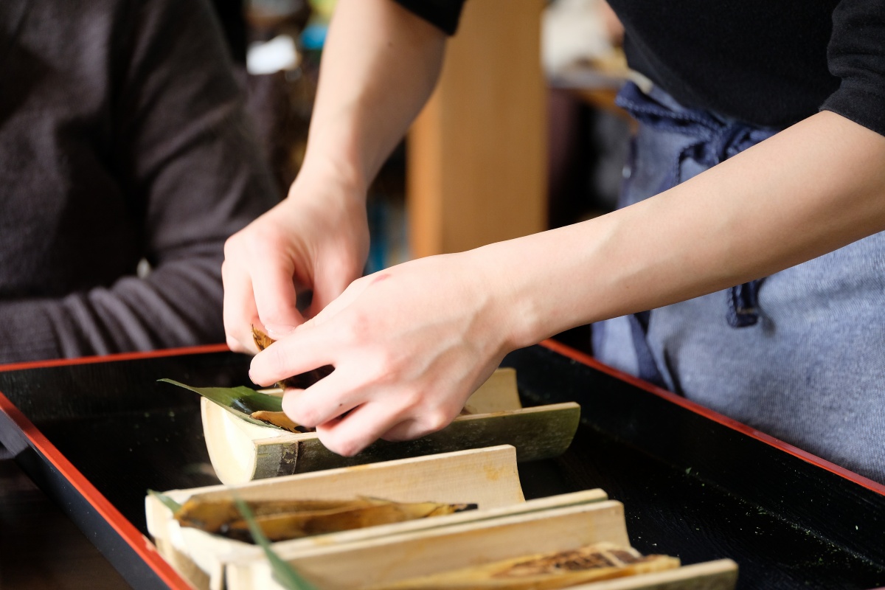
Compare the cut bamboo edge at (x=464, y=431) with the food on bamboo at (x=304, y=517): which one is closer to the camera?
Pretty sure it's the food on bamboo.
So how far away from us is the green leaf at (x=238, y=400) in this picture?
Its depth is about 73.3 cm.
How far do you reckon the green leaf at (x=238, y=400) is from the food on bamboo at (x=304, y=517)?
About 15.5 cm.
